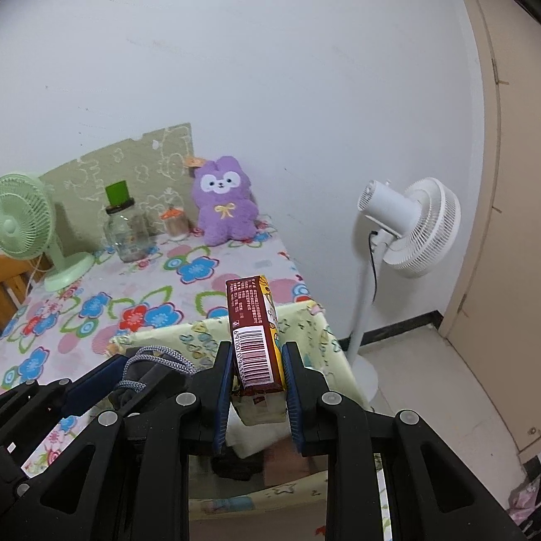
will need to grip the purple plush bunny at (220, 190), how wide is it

0.123m

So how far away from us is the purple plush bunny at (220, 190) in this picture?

0.528m

